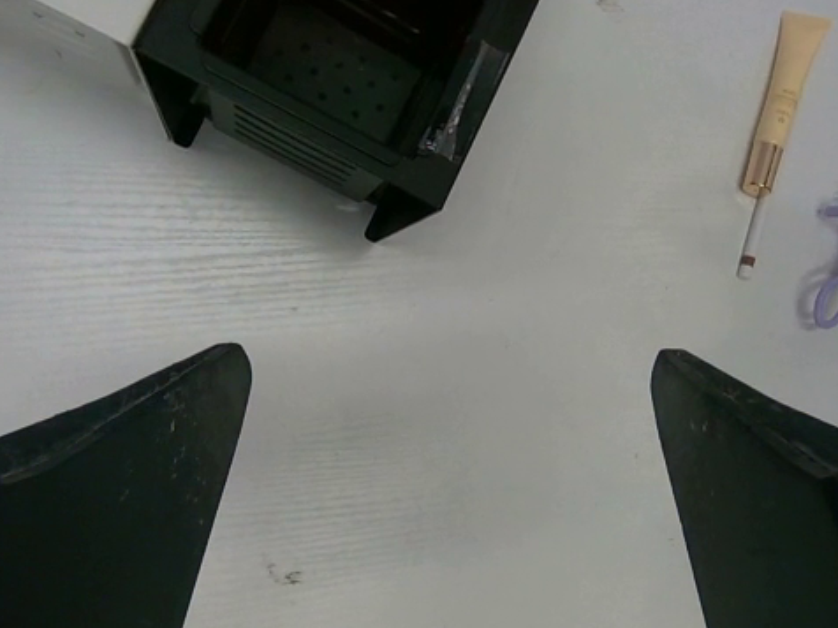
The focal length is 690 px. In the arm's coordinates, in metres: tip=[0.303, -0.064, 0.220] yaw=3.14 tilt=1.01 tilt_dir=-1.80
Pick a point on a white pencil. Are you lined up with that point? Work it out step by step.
White pencil: at (750, 248)
Going straight down, the gripper lands at: (328, 350)
Gap right in the image: about 0.252 m
Gap up in the image: about 0.061 m
Image right, in the arm's axes = (cos(yaw), sin(yaw)) = (cos(3.14), sin(3.14)) = (-1.000, 0.002)
Image up, in the arm's axes = (-sin(yaw), cos(yaw)) = (-0.002, -1.000)
Move = gap right * image right + gap up * image up = 0.252 * (-1.000, 0.002) + 0.061 * (-0.002, -1.000) = (-0.252, -0.060) m
New position = tip + move = (0.303, -0.064) + (-0.252, -0.060) = (0.051, -0.124) m
Length of the move = sqrt((-0.252)^2 + (-0.060)^2) = 0.259 m
Lined up (within 0.02 m)? 0.259 >= 0.02, so no
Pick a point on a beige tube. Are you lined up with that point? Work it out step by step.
Beige tube: at (801, 32)
Going straight down, the gripper lands at: (328, 350)
Gap right in the image: about 0.288 m
Gap up in the image: about 0.199 m
Image right, in the arm's axes = (cos(yaw), sin(yaw)) = (cos(3.14), sin(3.14)) = (-1.000, 0.002)
Image up, in the arm's axes = (-sin(yaw), cos(yaw)) = (-0.002, -1.000)
Move = gap right * image right + gap up * image up = 0.288 * (-1.000, 0.002) + 0.199 * (-0.002, -1.000) = (-0.288, -0.198) m
New position = tip + move = (0.303, -0.064) + (-0.288, -0.198) = (0.015, -0.262) m
Length of the move = sqrt((-0.288)^2 + (-0.198)^2) = 0.349 m
Lined up (within 0.02 m)? 0.349 >= 0.02, so no
